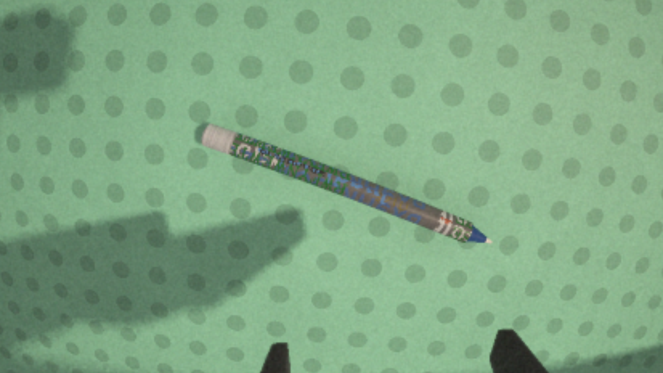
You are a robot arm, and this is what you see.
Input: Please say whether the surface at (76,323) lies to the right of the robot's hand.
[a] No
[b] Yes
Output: a
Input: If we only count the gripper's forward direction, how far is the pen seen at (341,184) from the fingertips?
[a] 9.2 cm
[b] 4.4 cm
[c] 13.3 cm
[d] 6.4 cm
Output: a
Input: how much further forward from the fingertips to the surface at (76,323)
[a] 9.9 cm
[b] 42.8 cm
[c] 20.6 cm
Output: a
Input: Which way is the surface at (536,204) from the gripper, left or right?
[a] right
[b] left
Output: a
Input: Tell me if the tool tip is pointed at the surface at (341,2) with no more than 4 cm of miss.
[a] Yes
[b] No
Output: b
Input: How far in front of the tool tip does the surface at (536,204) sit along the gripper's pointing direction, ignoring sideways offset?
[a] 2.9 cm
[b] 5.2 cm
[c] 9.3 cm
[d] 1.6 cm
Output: c
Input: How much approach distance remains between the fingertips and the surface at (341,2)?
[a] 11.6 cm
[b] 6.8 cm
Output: a
